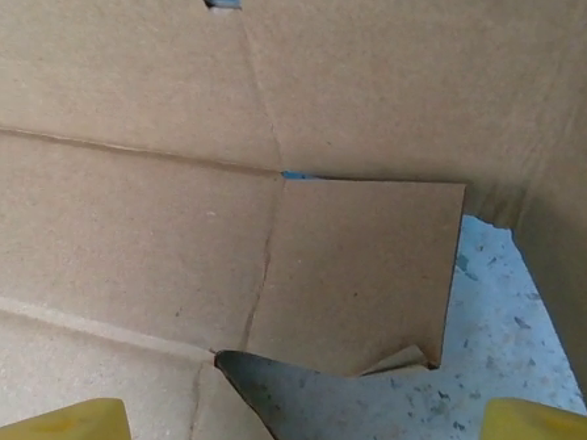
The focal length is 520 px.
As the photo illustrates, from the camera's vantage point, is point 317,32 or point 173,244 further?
point 173,244

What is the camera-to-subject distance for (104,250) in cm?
15.7

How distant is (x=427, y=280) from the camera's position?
124 mm

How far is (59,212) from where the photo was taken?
162 mm

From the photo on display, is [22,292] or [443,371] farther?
[22,292]

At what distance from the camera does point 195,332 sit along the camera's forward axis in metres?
0.15

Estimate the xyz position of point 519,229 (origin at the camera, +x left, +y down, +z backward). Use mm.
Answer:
(-56, 2, -126)

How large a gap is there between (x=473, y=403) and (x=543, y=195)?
0.06 m

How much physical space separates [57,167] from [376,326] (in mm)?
111

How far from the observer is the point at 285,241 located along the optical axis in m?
0.14

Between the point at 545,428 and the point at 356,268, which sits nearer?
the point at 545,428

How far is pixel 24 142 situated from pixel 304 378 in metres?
0.12

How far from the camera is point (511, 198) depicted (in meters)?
0.12

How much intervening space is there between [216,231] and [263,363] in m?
0.04

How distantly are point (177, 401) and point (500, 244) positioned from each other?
9.8 cm

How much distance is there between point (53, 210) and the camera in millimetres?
163

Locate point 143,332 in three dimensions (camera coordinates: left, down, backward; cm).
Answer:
(4.4, 3.3, -15.0)

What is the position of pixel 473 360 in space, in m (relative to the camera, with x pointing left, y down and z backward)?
(-0.045, 0.036, -0.128)

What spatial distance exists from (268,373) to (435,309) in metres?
0.05

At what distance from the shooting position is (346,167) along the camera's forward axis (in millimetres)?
135

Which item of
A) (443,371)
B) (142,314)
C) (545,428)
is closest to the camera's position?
(545,428)

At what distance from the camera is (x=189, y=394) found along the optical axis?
0.14 meters

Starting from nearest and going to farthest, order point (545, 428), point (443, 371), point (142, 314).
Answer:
point (545, 428) < point (443, 371) < point (142, 314)
